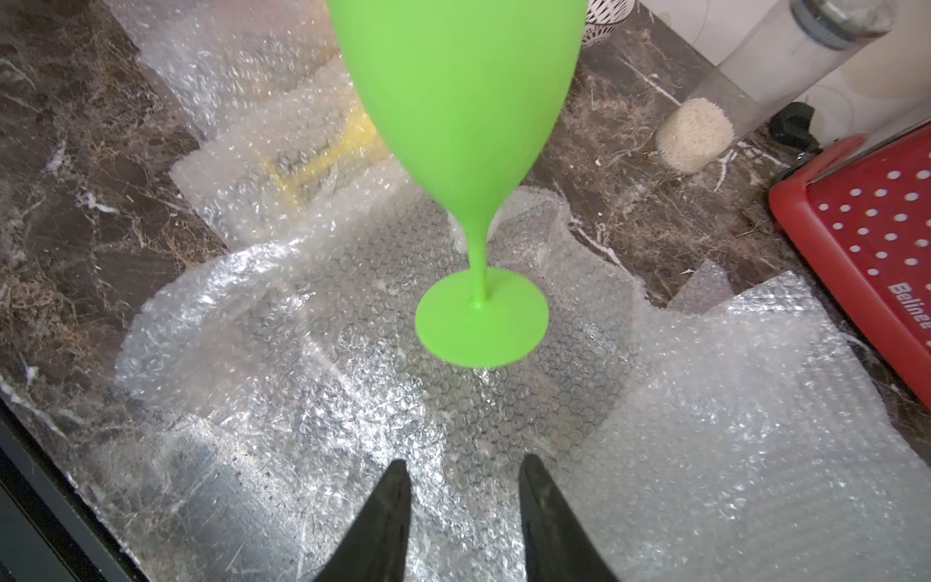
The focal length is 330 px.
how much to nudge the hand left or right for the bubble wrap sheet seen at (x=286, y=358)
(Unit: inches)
5.2 inches to the left
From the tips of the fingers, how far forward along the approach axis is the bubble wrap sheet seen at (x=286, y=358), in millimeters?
131 millimeters
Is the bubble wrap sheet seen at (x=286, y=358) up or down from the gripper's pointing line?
down
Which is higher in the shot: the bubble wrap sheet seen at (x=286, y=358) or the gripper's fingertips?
the bubble wrap sheet seen at (x=286, y=358)
